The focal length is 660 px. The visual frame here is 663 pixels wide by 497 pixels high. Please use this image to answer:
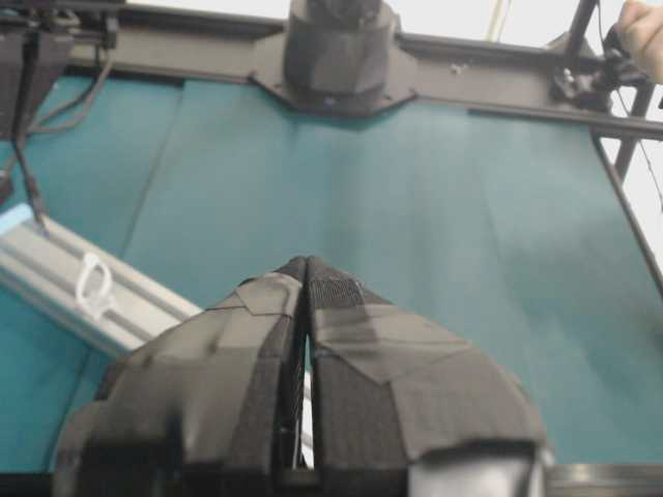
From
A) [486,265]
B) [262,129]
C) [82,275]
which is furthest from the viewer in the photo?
[262,129]

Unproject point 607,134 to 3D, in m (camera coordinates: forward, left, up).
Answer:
(0.812, -0.356, 0.135)

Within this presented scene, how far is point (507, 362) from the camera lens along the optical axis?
0.533 metres

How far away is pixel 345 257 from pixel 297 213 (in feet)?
0.234

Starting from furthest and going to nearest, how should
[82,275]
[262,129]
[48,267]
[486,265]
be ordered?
[262,129], [486,265], [48,267], [82,275]

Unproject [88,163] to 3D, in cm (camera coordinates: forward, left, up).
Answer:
(66.5, 23.3, 8.1)

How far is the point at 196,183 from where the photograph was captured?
0.650 metres

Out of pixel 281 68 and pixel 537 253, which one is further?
pixel 281 68

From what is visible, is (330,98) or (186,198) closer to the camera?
(186,198)

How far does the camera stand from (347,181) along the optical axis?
2.220ft

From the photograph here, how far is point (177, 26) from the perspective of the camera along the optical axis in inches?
36.33

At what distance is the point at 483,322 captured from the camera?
0.561 metres

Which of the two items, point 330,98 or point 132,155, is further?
point 330,98

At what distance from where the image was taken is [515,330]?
0.559 metres

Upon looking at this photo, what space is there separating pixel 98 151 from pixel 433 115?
0.388 metres

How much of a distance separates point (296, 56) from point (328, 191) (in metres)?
0.204

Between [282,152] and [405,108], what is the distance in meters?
0.187

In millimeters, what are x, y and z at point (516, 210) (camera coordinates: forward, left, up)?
(675, -202, 33)

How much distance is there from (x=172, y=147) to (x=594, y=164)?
0.475 metres

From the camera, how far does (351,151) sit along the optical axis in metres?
0.719

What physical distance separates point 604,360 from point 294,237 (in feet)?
0.932

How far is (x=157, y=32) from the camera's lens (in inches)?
35.52

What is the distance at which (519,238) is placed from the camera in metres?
0.643
